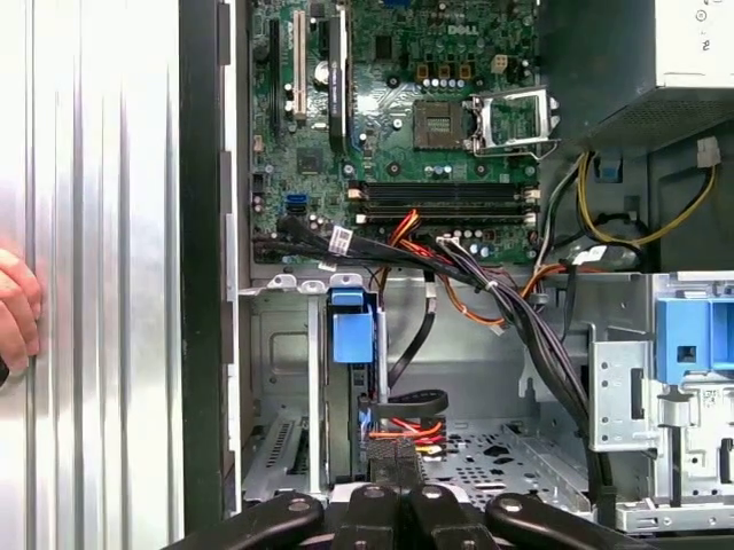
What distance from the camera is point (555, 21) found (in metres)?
0.37

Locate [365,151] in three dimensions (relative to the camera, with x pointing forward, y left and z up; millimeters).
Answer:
(385, 0, 108)

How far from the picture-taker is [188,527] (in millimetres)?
224

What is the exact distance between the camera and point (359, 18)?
1.262 feet

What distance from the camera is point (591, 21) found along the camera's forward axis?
32.2 cm

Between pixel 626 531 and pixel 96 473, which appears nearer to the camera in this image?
pixel 626 531

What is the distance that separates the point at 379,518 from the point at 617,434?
0.21m

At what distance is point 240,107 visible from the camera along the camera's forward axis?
0.35m

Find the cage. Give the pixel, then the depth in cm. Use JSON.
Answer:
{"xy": [281, 389], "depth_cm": 39.5}

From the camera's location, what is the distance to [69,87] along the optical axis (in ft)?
1.28

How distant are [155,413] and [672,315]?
15.38 inches

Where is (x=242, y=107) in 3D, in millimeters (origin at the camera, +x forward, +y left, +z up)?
(363, 98, 138)

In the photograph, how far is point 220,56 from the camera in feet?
0.74

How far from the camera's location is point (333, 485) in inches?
9.76

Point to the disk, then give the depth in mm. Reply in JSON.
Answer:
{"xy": [353, 331], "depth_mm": 245}

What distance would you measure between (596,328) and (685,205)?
14.9 cm

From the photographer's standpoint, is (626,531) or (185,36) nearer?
(185,36)

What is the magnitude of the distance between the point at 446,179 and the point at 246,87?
0.606 feet

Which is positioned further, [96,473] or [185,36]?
[96,473]
